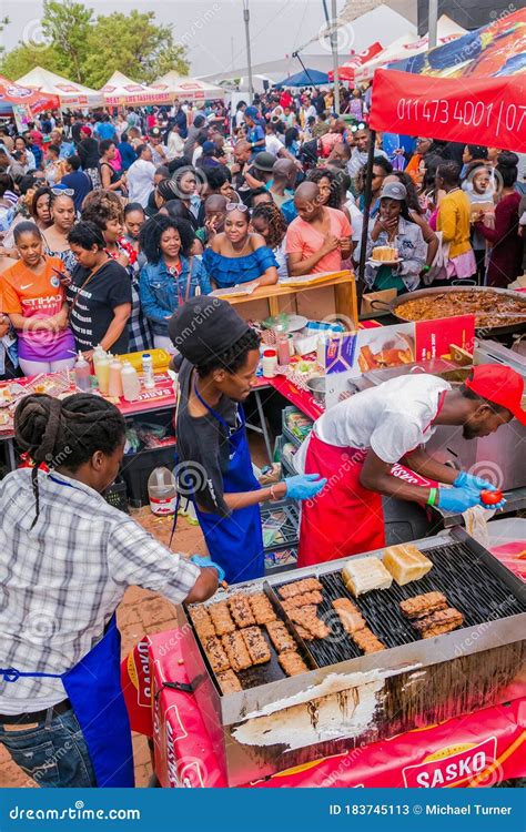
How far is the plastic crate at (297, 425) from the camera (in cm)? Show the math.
Edge pixels: (282, 410), (309, 432)
Physical size ≈ 24.4 cm
Size in the image = sqrt((309 - 282)^2 + (432 - 410)^2) = 35 px
Focal length ≈ 700 px
Distance = focal length * physical size / size in the image = 700 * 24.4 / 35 = 488.0 cm
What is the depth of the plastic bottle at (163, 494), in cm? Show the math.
Edge pixels: (160, 467), (164, 516)
Physical size ≈ 39.0 cm
Size in the image = sqrt((164 - 160)^2 + (516 - 467)^2) = 49 px
Distance = focal length * physical size / size in the image = 700 * 39.0 / 49 = 557.1 cm
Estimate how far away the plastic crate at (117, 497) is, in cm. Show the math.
Edge pixels: (118, 477), (118, 509)
Physical size ≈ 25.5 cm
Size in the image = 509 - 477 = 32 px
Distance = focal length * physical size / size in the image = 700 * 25.5 / 32 = 557.8 cm
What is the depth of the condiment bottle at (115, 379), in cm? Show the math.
Edge pixels: (115, 359), (115, 399)
Physical size ≈ 29.7 cm
Size in the image = 399 - 359 = 40 px
Distance = focal length * physical size / size in the image = 700 * 29.7 / 40 = 519.8 cm
